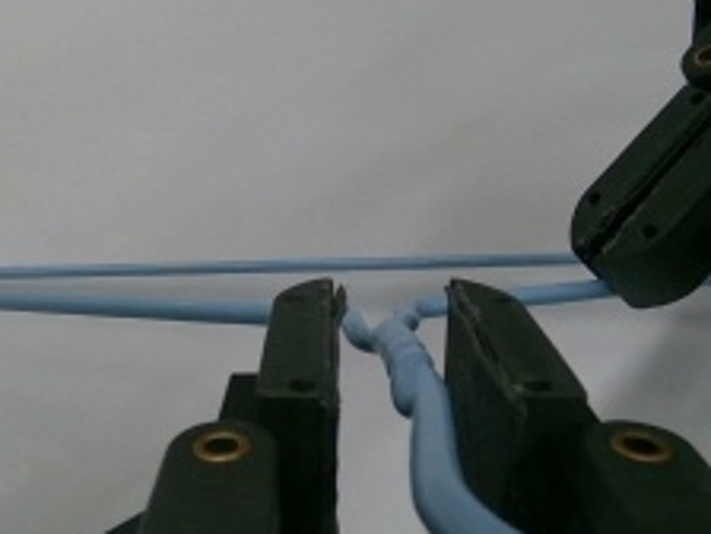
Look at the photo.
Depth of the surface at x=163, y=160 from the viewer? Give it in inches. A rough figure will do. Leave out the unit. 11
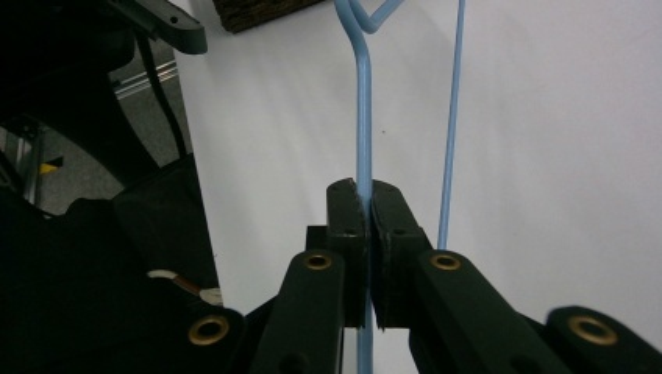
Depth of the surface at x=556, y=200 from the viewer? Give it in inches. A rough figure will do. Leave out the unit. 9
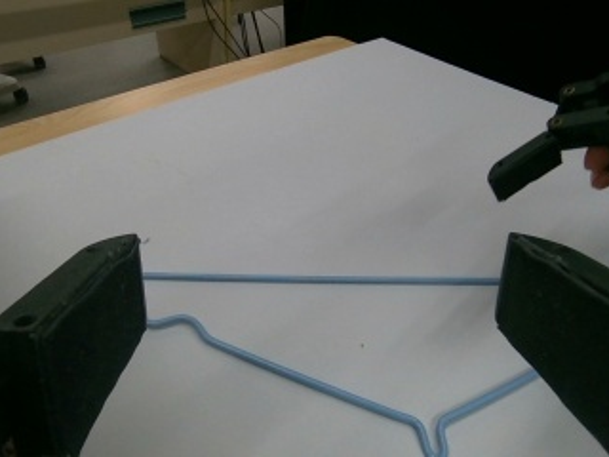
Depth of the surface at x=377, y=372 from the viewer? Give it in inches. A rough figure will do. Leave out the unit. 10
